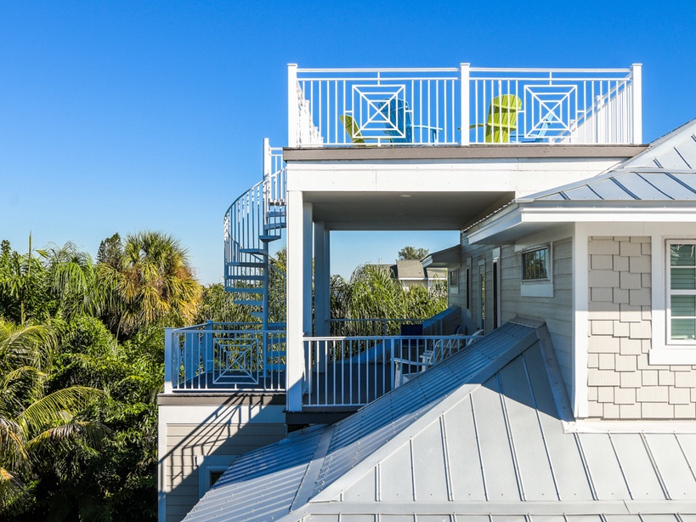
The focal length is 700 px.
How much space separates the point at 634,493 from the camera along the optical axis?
5737 millimetres

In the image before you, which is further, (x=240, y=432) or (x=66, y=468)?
(x=66, y=468)

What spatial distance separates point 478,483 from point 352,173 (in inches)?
213

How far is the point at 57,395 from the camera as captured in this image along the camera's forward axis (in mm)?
13753

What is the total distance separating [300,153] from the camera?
1009 centimetres

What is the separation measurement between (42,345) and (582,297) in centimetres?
1278

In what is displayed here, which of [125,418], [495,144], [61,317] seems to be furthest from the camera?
[61,317]

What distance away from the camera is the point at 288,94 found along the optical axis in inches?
388

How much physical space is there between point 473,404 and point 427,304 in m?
23.4

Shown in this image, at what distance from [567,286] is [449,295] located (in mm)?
13500

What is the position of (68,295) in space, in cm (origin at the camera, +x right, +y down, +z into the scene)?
(-759, 95, 1936)

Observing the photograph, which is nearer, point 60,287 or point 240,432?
point 240,432

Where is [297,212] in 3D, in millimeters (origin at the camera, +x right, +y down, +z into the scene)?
(-731, -702, 10197)

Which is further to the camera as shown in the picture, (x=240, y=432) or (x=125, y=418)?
(x=125, y=418)

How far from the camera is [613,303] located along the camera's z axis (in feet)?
21.3

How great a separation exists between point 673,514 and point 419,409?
2769 millimetres

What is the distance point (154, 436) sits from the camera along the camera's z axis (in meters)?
14.8

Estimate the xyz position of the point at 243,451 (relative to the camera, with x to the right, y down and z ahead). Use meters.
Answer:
(-1.67, 3.05, 11.19)

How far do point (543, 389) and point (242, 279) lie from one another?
6.97m

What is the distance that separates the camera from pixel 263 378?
38.9 feet

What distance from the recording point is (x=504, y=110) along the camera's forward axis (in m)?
10.1

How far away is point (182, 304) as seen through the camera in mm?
27755

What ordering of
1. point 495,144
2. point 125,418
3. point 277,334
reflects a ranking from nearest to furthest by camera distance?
point 495,144 → point 277,334 → point 125,418
